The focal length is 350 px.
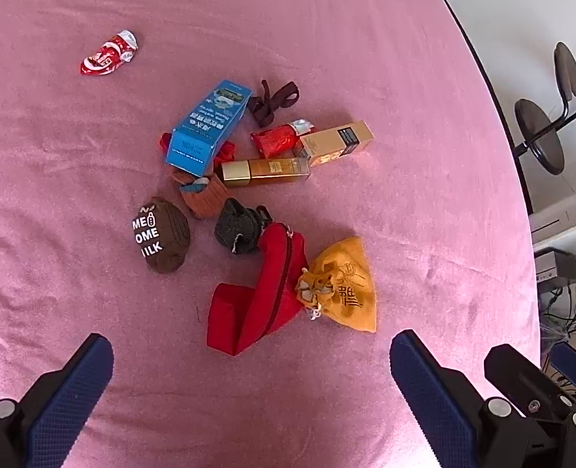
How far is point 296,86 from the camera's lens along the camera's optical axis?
48.2cm

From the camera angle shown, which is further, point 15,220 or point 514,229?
point 514,229

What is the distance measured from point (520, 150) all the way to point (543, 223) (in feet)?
1.163

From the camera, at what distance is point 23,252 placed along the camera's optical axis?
321 mm

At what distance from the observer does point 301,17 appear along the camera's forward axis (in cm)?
60.9

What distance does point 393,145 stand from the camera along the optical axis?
553mm

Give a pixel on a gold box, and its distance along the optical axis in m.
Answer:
(337,141), 0.472 m

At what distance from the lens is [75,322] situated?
317mm

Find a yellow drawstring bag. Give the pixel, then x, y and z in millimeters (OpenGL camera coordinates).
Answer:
(343,287), at (63, -60, -387)

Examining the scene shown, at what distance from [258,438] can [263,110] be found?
42.4 cm

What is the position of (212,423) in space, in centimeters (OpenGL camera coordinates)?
(-7.8, -20.6, -32.8)

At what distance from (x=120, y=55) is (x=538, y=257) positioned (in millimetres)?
1479

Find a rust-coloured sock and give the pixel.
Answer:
[203,196]

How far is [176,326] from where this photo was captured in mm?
355

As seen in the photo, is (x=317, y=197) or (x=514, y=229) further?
(x=514, y=229)

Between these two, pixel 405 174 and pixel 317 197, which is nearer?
pixel 317 197

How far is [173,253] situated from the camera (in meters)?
0.365

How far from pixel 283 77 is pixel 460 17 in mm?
2397

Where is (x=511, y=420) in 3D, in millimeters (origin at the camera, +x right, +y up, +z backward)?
(57, -45, -63)

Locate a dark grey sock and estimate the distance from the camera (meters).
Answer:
(241, 227), 0.361 meters

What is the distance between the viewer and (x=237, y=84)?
44.7cm
